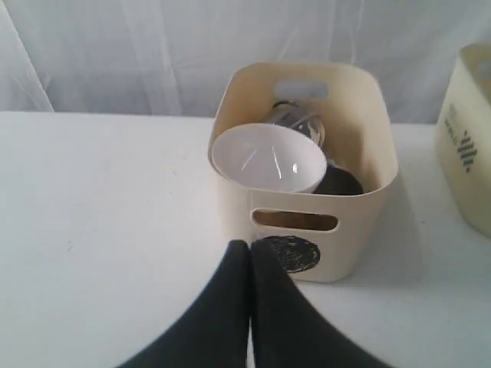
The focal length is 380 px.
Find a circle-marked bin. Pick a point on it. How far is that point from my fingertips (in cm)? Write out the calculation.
Where the fingertips would meet: pixel (249, 267), depth: about 12.0 cm
Circle-marked bin: pixel (358, 142), depth: about 50.0 cm
Forward = object depth - fingertip depth = 50.0 - 12.0 = 38.0 cm
Right of the fingertips: about 15.0 cm
Down from the fingertips: about -6.5 cm
Total distance = sqrt(forward^2 + right^2 + down^2) = sqrt(38.0^2 + 15.0^2 + (-6.5)^2) = 41.4 cm
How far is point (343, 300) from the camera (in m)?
0.41
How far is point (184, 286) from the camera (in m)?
0.43
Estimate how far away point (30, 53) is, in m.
0.68
